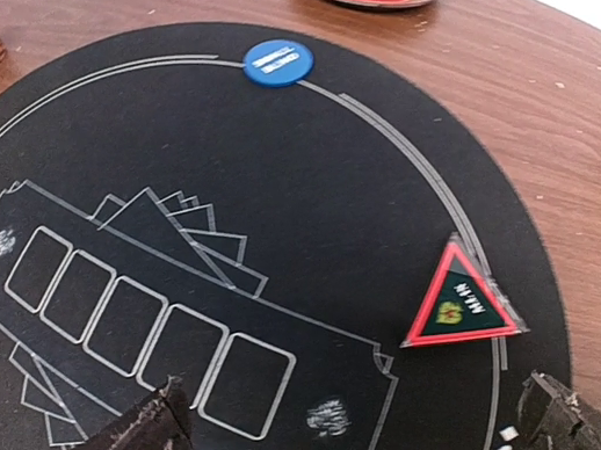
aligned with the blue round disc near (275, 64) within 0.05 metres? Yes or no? No
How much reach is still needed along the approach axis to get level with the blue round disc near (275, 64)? 221 millimetres
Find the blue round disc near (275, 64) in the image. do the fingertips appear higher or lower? Lower
